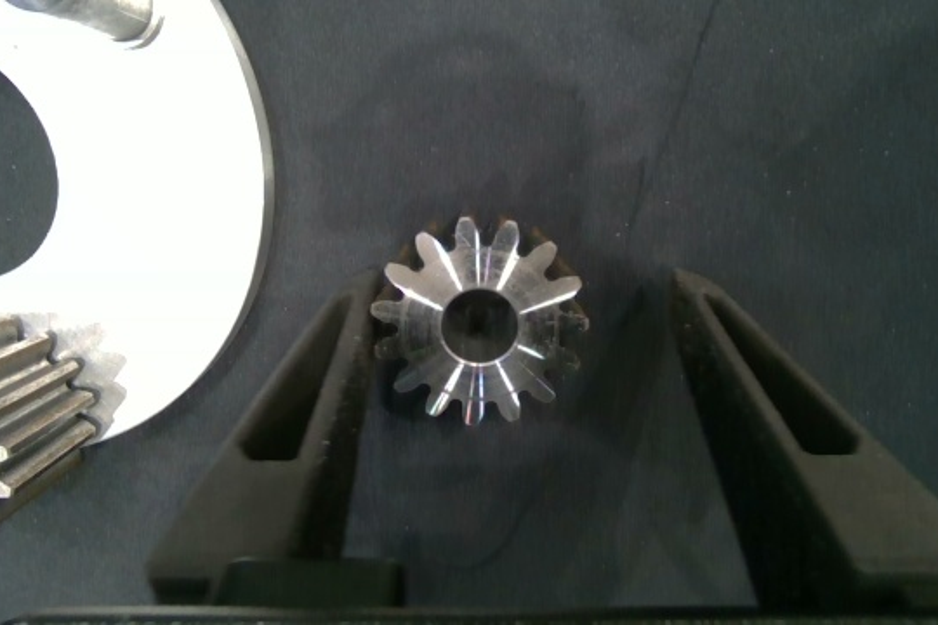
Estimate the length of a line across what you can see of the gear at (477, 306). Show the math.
Actual size ≈ 3.5 cm
Edges: (466, 217), (490, 401)
Apparent size = sqrt((490 - 466)^2 + (401 - 217)^2) = 186 px
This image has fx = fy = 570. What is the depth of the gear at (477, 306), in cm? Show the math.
Distance = focal length * actual size / apparent size = 570 * 3.5 / 186 = 10.7 cm
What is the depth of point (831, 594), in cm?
6.7
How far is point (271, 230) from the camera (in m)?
0.13
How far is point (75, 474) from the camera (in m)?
0.15
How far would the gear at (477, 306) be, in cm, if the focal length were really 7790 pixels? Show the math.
Distance = focal length * actual size / apparent size = 7790 * 3.5 / 186 = 146.6 cm
